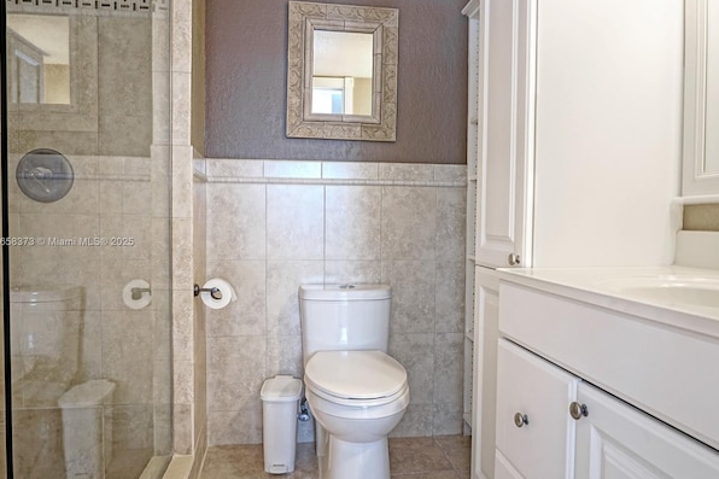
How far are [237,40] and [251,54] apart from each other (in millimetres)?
86

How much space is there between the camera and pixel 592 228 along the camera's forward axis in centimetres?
135

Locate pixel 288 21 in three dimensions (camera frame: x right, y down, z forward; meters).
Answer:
(-0.31, -0.96, 2.14)

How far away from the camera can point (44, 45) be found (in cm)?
136

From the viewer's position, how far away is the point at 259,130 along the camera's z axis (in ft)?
7.10

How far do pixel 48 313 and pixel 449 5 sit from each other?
203 centimetres

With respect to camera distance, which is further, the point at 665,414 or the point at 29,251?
the point at 29,251

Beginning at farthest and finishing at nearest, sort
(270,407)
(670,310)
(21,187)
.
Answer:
(270,407) → (21,187) → (670,310)

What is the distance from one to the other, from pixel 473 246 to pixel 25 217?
1.67 metres

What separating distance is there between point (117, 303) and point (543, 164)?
135 centimetres

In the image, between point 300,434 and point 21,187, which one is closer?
point 21,187

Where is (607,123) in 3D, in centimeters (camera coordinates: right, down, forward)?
(69, -32, 135)

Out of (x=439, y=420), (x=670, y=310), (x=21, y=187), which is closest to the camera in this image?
(x=670, y=310)

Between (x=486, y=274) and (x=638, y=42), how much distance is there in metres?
0.79

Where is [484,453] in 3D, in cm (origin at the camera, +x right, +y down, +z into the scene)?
(41, 71, 161)

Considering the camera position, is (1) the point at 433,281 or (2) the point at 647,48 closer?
(2) the point at 647,48

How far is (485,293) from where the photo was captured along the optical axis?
159 cm

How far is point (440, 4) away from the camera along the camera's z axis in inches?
88.7

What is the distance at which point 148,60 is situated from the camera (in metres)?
1.75

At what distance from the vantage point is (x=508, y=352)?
1.19m

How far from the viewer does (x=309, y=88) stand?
2154 mm

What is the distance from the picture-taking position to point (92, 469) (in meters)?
1.46

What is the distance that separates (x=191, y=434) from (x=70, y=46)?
139cm
